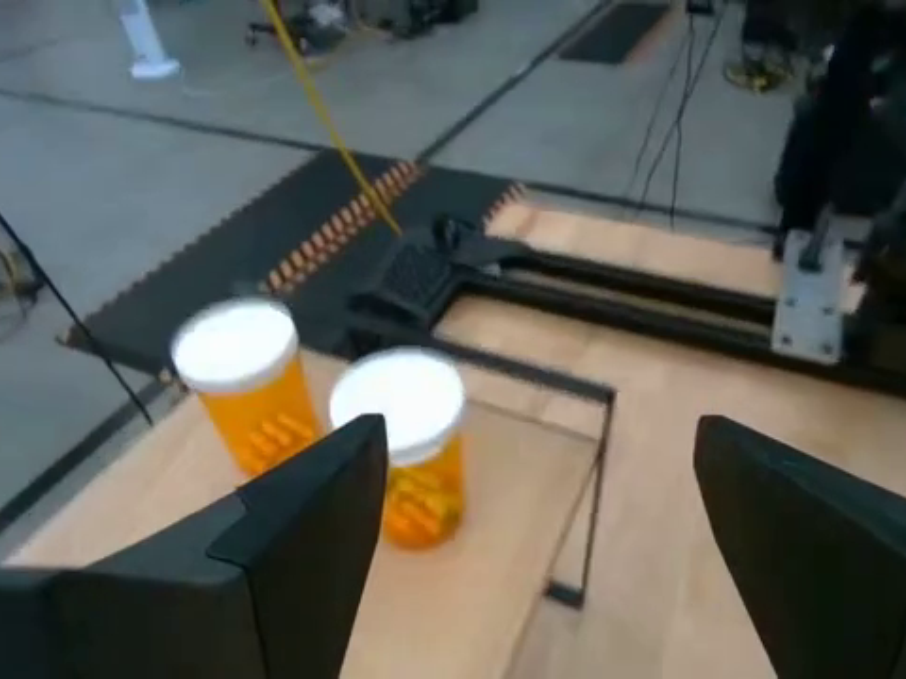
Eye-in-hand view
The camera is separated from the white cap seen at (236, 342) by 228 mm.
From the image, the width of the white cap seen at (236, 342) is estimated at 44 mm.
